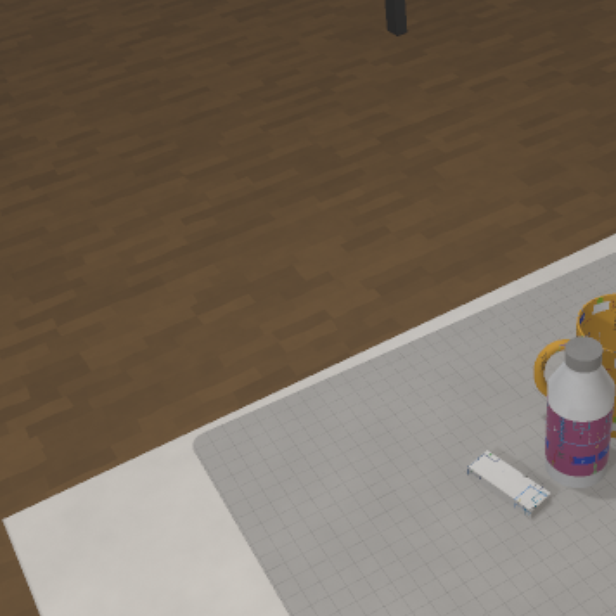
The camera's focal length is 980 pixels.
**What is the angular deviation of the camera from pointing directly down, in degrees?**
52

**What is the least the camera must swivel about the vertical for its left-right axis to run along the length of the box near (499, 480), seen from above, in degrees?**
50

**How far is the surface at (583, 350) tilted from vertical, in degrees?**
89

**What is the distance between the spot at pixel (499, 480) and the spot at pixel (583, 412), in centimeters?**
11

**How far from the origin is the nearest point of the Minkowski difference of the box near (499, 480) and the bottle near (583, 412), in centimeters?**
2

